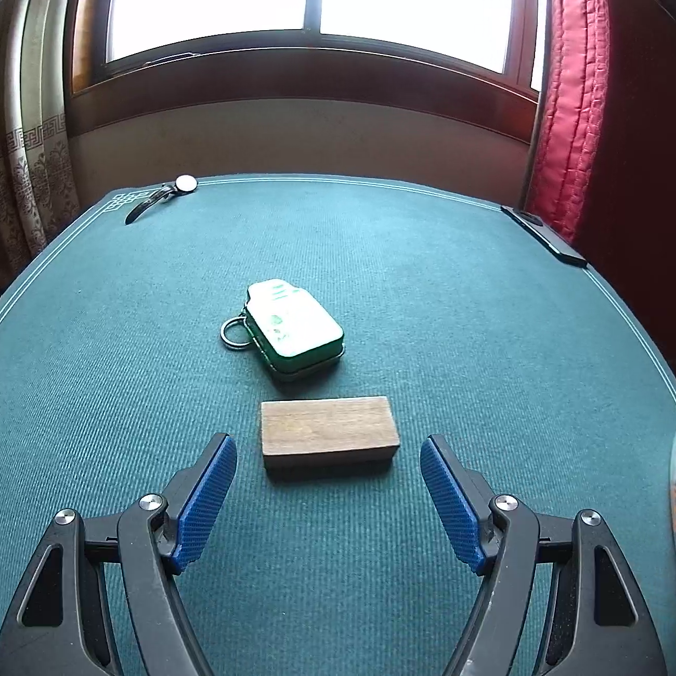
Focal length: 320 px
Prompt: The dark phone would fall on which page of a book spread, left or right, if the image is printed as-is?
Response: Right

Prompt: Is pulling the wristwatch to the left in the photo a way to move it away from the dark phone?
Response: Yes

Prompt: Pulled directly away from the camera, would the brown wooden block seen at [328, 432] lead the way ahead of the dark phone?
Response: No

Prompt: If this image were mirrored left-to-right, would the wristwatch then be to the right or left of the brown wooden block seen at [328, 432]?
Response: Right

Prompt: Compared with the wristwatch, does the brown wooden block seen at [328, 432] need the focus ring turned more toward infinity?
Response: No

